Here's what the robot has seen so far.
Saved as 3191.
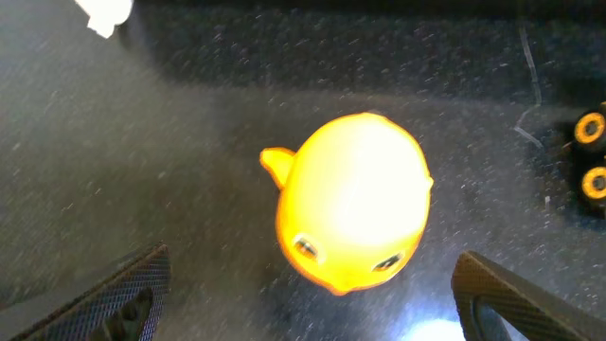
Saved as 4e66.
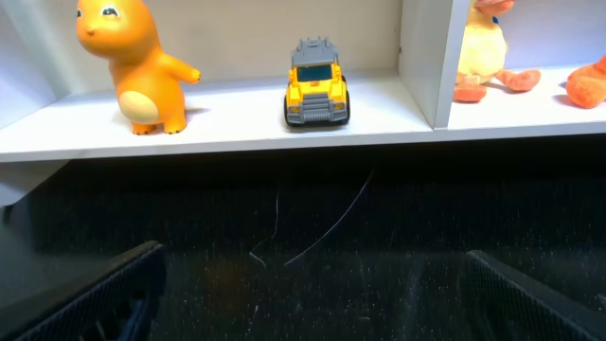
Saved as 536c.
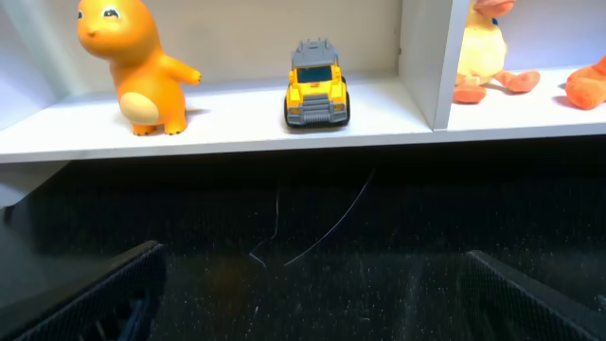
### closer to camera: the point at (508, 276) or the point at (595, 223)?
The point at (508, 276).

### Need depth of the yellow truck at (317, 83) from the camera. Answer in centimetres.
Around 28.4 centimeters.

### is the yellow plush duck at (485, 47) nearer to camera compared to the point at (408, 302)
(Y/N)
N

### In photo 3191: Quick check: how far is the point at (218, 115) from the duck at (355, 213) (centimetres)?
~19.3 centimeters

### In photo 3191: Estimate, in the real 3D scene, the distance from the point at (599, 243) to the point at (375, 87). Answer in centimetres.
roughly 20.2 centimeters

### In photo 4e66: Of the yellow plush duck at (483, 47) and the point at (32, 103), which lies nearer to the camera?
The yellow plush duck at (483, 47) sits closer.

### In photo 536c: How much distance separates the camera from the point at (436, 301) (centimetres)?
I'd estimate 24.1 centimeters.

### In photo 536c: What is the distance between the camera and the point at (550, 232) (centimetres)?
The depth is 28.4 centimeters.

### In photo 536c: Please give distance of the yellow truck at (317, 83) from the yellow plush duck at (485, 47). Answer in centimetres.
About 18.6 centimeters apart.

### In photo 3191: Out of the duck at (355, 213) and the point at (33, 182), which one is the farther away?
I'd go with the point at (33, 182).

